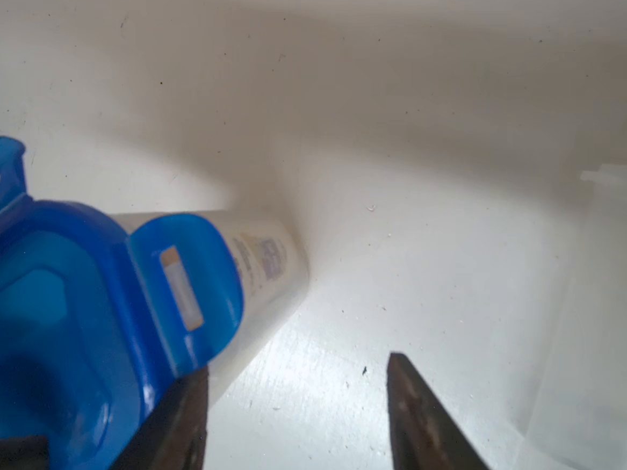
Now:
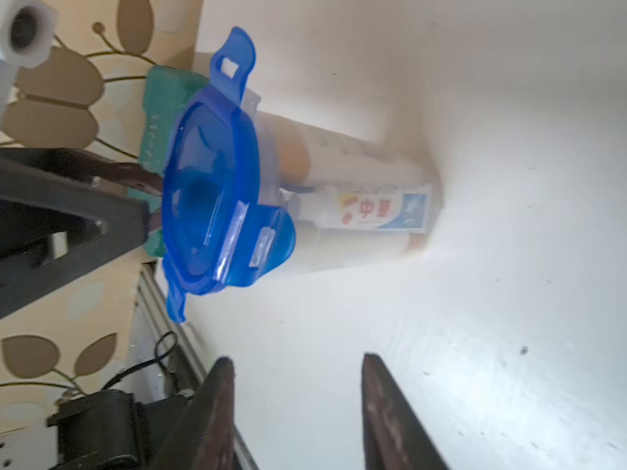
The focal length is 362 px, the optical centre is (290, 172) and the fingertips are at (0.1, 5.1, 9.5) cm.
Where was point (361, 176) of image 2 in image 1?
[235, 234]
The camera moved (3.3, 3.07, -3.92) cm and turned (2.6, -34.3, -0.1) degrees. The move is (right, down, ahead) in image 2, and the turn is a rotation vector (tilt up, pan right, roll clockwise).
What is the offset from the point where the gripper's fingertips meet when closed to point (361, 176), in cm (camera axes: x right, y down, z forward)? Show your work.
Match in image 1: (235, 234)
Lens distortion: small
Without the rotation = (235, 234) rotated by (-2.6, 34.3, 0.1) degrees = (464, 259)
Parallax in x = 464 - 361 = 103 px
Pixels from centre = 464 - 290 = 174 px
Depth = (focal length · move right - pixels from centre · move ahead) / parallax = (362 · 3.3 - 174 · (-3.92)) / 103 = (1194.6 - (-682.08)) / 103 = 1876.68 / 103 = 18.2 cm
Right of the camera = (x - centre x) · depth / focal length = (361 - 290) · 18.2 / 362 = 3.6 cm
Down from the camera = (y - centre y) · depth / focal length = (176 - 172) · 18.2 / 362 = 0.2 cm
From the fingertips = (right, down, depth) - fingertips = (3.6, 0.2, 18.2) - (0.1, 5.1, 9.5) = (3.5, -4.9, 8.7) cm
If I closed now, would that point be between the fingertips? no
